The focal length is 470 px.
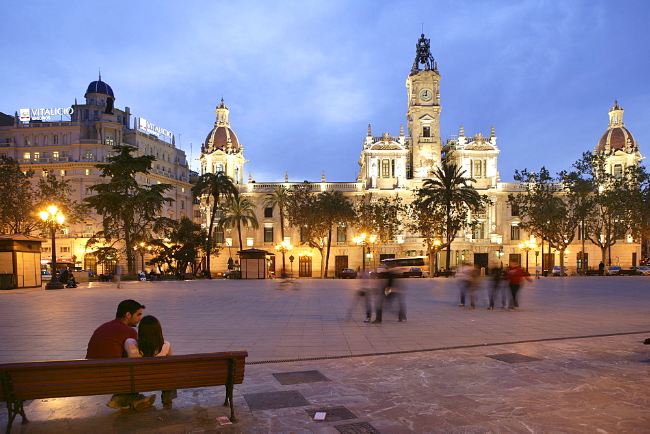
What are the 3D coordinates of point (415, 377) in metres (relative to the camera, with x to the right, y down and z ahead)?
(1.38, 2.45, 7.21)

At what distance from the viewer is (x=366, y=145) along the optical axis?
6322cm

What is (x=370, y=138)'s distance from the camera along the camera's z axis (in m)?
63.6

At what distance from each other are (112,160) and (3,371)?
37.2 metres

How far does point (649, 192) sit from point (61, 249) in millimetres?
69807

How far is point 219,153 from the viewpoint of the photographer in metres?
65.2

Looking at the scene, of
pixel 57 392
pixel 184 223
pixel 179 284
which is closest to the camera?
pixel 57 392

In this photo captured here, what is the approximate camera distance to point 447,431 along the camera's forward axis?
504cm

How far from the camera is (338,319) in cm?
1398

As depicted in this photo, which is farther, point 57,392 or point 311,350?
point 311,350

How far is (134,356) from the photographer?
18.1ft

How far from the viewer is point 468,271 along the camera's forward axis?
16844 millimetres

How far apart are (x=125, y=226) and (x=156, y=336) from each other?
3562 centimetres

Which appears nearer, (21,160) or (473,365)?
(473,365)

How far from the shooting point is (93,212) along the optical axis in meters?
67.0

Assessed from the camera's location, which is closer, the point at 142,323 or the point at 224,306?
the point at 142,323

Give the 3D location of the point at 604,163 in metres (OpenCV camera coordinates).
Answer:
(29.71, -5.71, 50.47)

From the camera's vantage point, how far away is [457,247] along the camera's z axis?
60375 mm

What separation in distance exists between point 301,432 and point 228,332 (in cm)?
664

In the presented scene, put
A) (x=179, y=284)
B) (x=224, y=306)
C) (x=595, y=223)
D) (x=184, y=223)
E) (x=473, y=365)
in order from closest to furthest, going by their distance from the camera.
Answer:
(x=473, y=365) → (x=224, y=306) → (x=179, y=284) → (x=184, y=223) → (x=595, y=223)

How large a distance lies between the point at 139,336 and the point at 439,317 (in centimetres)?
1081

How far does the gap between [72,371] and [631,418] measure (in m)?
6.10

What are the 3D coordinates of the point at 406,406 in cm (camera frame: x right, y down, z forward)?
(100, 233, 583)
